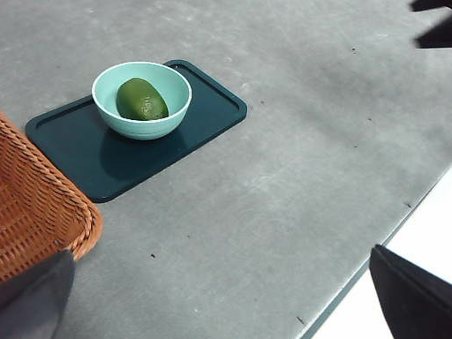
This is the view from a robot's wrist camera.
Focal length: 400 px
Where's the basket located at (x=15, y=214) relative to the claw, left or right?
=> left
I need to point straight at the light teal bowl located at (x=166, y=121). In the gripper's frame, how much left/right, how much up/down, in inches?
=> left by 2.8 inches, down by 2.1 inches
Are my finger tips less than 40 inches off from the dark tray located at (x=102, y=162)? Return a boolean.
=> true
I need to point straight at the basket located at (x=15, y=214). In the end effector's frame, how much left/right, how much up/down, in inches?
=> left by 8.6 inches, down by 5.0 inches
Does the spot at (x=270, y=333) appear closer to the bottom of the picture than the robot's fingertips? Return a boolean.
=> true
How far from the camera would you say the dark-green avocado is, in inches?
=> 19.9 inches
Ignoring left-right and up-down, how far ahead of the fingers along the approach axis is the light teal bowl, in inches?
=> 14.6 inches
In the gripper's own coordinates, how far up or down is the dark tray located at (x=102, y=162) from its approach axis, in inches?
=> down by 4.0 inches
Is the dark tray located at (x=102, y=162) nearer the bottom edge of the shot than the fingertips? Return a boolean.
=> false
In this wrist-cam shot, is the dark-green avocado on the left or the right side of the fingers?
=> left
